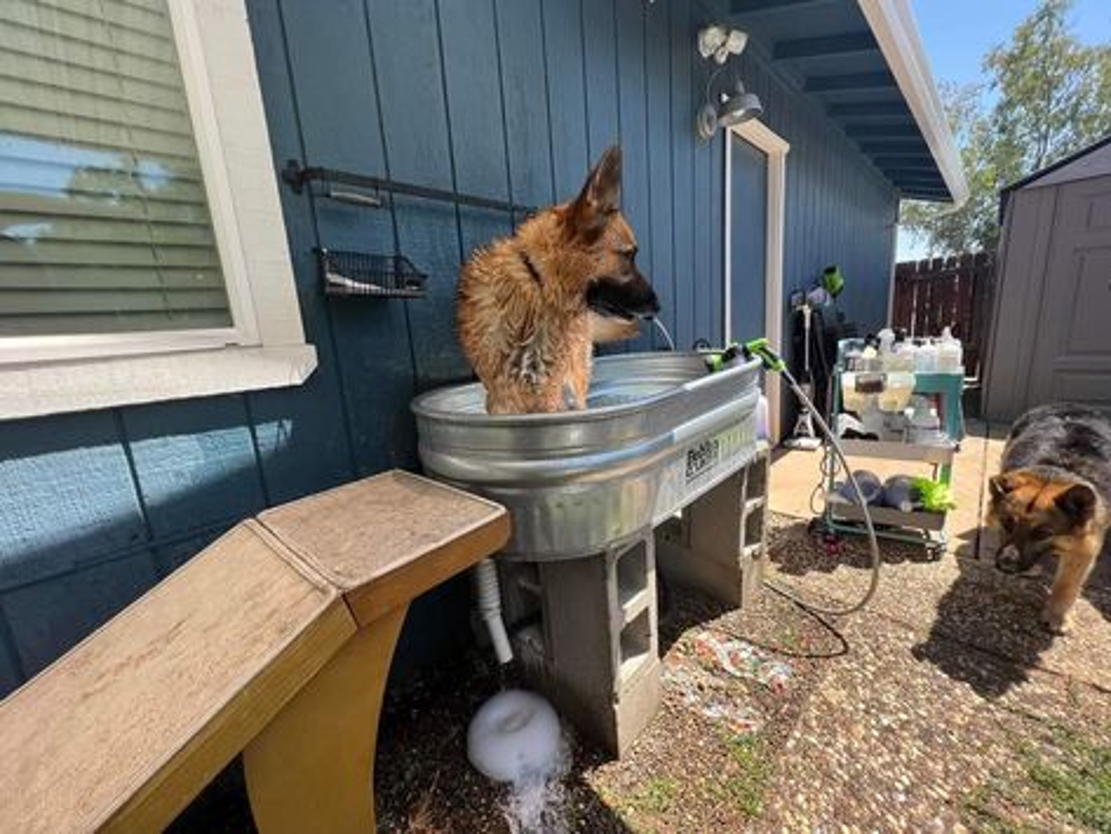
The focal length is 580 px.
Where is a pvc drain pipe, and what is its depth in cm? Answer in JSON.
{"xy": [492, 607], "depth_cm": 163.7}
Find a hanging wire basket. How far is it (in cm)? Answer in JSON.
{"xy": [369, 276], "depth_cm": 171.3}
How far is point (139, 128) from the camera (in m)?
1.405
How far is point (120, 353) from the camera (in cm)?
137.1
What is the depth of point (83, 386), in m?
1.314
